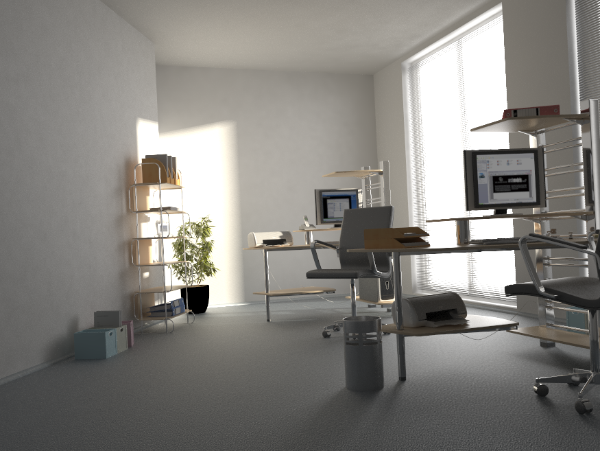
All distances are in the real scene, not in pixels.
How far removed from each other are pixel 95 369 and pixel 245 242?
3.78 metres

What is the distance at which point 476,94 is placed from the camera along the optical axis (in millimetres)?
6439

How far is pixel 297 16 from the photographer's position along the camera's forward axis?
6.01 meters

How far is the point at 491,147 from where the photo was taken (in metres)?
6.08

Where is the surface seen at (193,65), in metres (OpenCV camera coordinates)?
(-1.31, -1.97, 7.54)

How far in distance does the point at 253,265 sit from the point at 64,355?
3.47 meters

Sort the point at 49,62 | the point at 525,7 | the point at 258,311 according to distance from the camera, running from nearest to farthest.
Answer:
the point at 49,62, the point at 525,7, the point at 258,311

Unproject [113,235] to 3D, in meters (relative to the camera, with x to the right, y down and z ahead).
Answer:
(-1.66, 0.09, 5.44)

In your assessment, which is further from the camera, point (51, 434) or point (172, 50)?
point (172, 50)

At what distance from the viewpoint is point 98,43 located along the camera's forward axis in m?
5.35

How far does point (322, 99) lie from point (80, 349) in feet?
15.9

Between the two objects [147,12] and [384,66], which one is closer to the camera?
[147,12]

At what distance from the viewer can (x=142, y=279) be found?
237 inches

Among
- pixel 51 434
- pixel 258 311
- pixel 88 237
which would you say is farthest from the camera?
pixel 258 311

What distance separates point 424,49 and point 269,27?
1935mm

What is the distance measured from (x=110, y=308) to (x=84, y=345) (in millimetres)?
850

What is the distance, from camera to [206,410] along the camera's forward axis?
2962 mm

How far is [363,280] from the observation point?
628 centimetres

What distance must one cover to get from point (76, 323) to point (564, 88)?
4345 millimetres

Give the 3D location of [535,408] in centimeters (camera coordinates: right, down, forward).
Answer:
(107, 82, 272)

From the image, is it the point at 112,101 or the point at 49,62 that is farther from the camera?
the point at 112,101

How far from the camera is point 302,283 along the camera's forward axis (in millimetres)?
7941

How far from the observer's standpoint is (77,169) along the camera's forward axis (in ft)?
16.0
